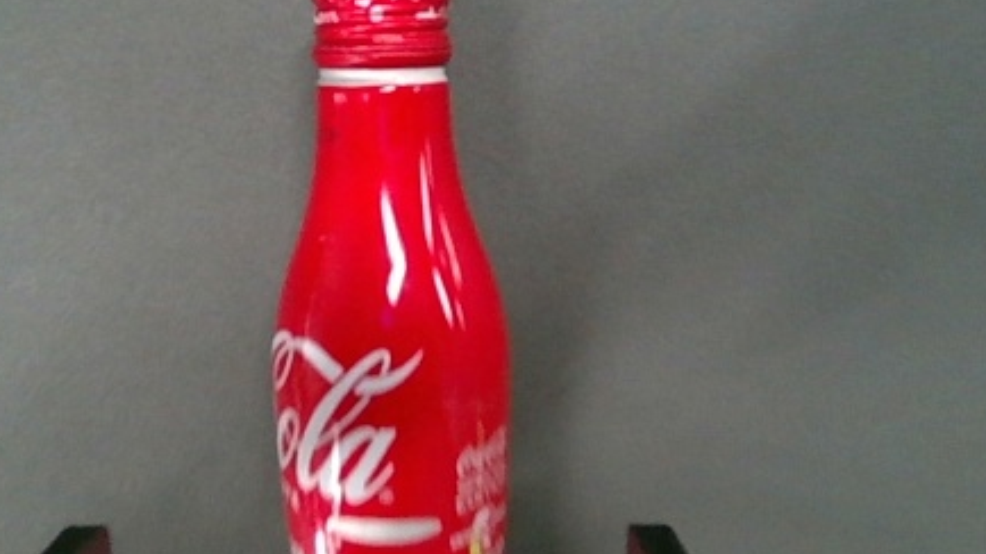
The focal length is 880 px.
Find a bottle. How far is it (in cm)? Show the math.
Location: (391, 371)
Edges: (273, 380), (507, 380)
Span in pixels = 507 - 273 = 234 px
Physical span ~ 4.6 cm
Distance from the camera = focal length * physical span / span in pixels = 880 * 4.6 / 234 = 17.3 cm
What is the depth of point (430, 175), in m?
0.165
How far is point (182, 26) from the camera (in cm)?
19.8
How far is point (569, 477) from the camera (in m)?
0.225
